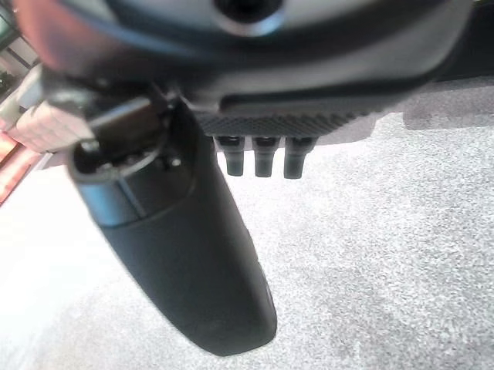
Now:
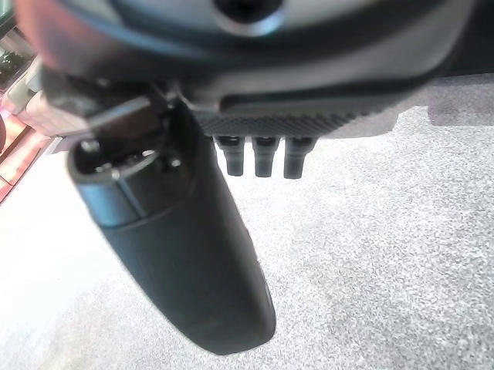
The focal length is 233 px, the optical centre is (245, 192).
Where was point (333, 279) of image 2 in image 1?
[319, 280]
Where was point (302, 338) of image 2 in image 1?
[289, 341]
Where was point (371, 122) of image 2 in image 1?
[351, 129]
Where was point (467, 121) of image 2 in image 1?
[439, 124]
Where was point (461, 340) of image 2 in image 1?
[442, 333]
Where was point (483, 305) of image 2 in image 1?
[462, 298]
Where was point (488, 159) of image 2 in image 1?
[460, 159]
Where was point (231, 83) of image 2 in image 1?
on the gripper
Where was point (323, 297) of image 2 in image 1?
[309, 298]
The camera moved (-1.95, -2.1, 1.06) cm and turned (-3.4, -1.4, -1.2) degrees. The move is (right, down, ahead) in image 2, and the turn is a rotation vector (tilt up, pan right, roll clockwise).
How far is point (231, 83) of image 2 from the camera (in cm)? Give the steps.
Match in image 1: it moves with the camera, so can't triangulate
Estimated depth ≈ 5.2 cm
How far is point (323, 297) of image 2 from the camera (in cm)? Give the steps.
Match in image 1: (309, 298)
Lens distortion: small
Without the rotation = (309, 298) rotated by (3.4, 1.4, 1.2) degrees = (311, 284)
Parallax in y = 284 − 297 = -13 px
Pixels from centre = 284 − 192 = 92 px
Depth = (focal length × move down − pixels from centre × move ahead) ÷ parallax = (233 × (-2.1) − 92 × 1.06) ÷ (-13) = (-489.3 − 97.52) ÷ (-13) = -586.82 ÷ (-13) = 45.1 cm
